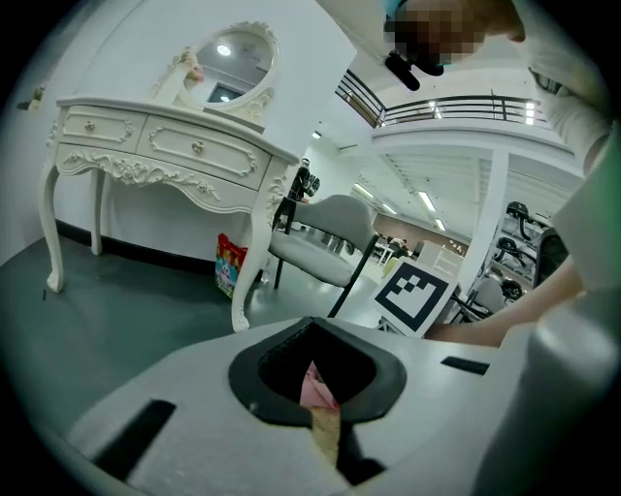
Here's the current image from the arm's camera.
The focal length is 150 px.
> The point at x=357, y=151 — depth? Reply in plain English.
The z-distance from the camera to the point at x=357, y=151 is 11.0 feet.
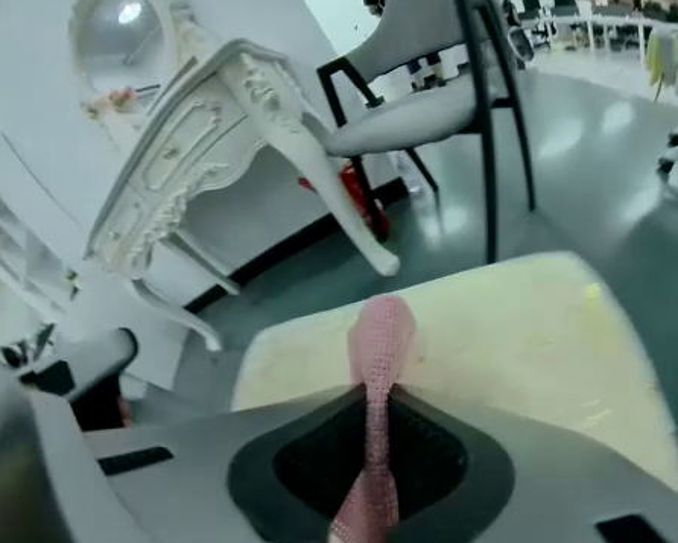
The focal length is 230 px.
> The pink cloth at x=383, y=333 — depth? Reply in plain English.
The z-distance from the camera to the pink cloth at x=383, y=333 is 0.3 feet.
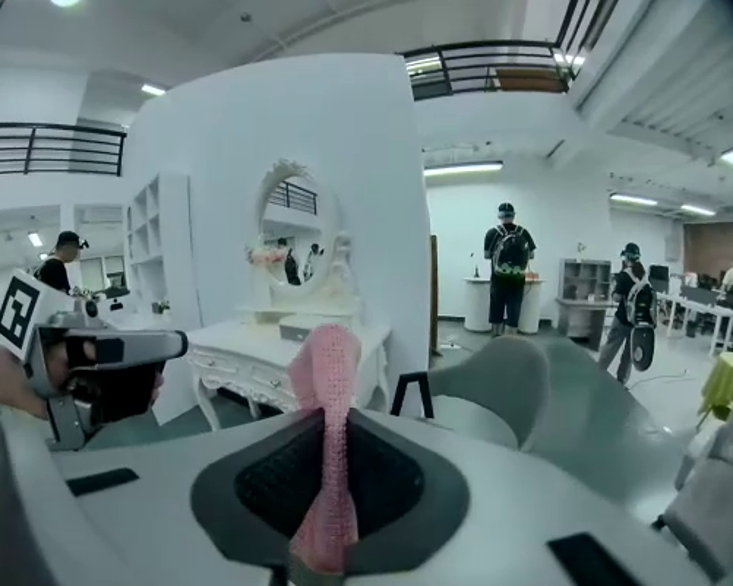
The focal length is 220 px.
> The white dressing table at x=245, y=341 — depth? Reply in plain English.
The z-distance from the camera to the white dressing table at x=245, y=341 is 2.8 feet.
